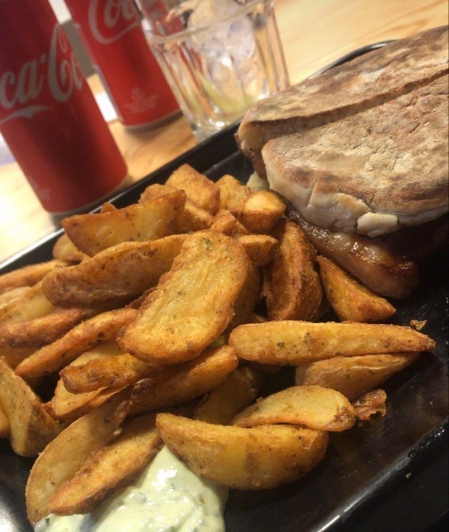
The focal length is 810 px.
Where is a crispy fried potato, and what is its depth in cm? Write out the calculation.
Pixel: (321, 340)
Opposite edges: (229, 342), (431, 340)
Span in the image = √((431 - 229)² + (342 - 340)²) = 202 px
Actual span ≈ 8.2 cm
Distance = focal length · actual span / span in the image = 810 · 8.2 / 202 = 32.9 cm
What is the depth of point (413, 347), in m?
0.322
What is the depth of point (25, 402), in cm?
35.8
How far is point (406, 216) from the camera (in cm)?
35.1
